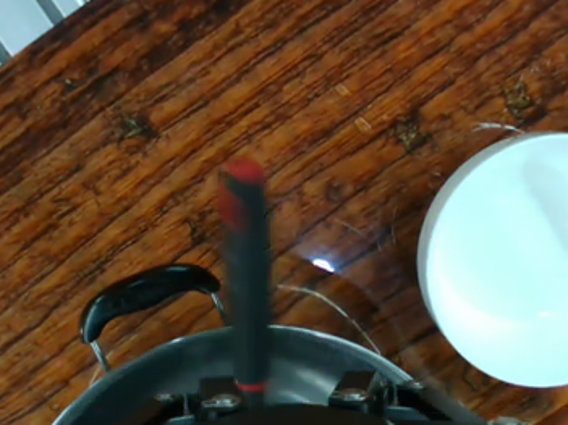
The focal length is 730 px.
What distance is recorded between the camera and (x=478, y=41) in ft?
1.508

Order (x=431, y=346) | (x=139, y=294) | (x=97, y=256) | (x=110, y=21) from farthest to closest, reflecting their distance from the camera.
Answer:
(x=431, y=346), (x=97, y=256), (x=110, y=21), (x=139, y=294)

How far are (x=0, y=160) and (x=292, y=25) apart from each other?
0.641 ft

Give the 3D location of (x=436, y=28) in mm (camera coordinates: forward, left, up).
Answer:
(455, -95, 116)

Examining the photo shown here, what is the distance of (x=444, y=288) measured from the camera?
447 millimetres

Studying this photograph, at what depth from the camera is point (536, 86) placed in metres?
0.470

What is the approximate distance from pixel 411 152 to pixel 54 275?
0.241 m

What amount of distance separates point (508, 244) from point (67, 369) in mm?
297

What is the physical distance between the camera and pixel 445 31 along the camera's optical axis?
456mm

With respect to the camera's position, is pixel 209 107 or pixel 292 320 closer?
pixel 209 107

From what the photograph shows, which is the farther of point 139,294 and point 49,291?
point 49,291

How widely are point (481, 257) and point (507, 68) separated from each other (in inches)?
4.82

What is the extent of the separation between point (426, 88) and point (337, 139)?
0.066m

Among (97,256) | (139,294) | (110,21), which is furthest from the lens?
(97,256)

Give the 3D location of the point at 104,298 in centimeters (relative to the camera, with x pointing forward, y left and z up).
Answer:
(39.2, 9.6, -4.6)

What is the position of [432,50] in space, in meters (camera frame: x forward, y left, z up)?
(0.458, -0.094, 0.102)

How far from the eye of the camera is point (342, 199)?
18.62 inches

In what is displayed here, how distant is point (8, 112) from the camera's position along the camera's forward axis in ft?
1.447

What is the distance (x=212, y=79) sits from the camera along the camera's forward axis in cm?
44.9

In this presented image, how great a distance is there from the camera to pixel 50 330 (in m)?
0.472

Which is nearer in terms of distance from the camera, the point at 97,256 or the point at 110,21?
the point at 110,21

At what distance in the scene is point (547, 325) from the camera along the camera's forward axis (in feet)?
1.554

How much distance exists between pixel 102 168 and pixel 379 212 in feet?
0.585
